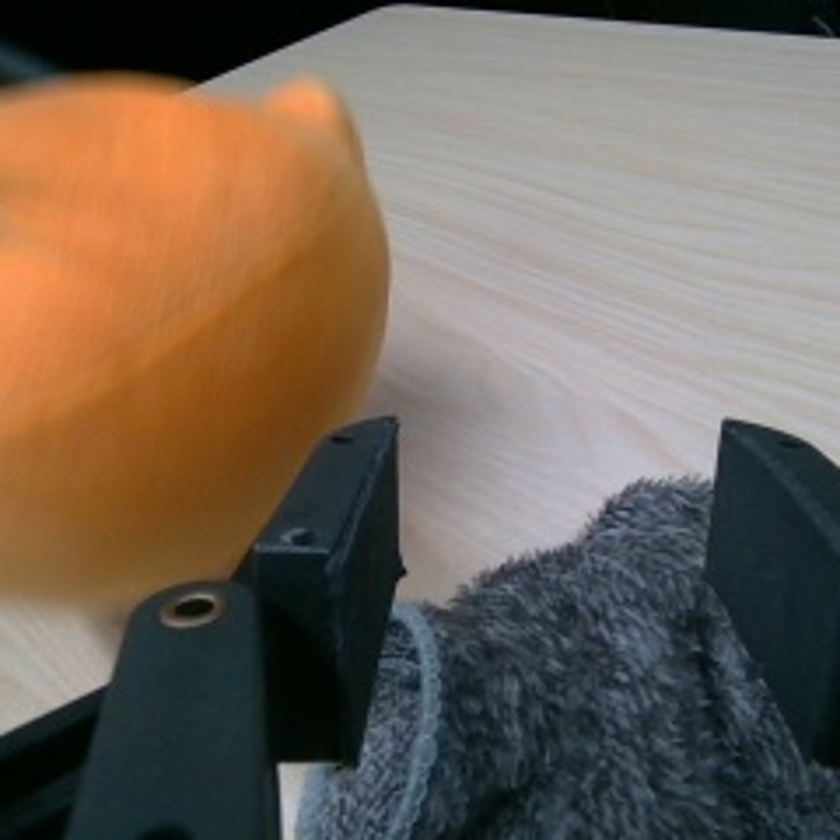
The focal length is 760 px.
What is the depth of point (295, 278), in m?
0.16
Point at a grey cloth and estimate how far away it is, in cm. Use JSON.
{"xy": [617, 698], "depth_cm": 14.3}
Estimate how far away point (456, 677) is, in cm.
14.7
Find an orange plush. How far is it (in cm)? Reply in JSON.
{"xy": [110, 316], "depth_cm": 14.3}
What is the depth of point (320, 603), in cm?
7.0
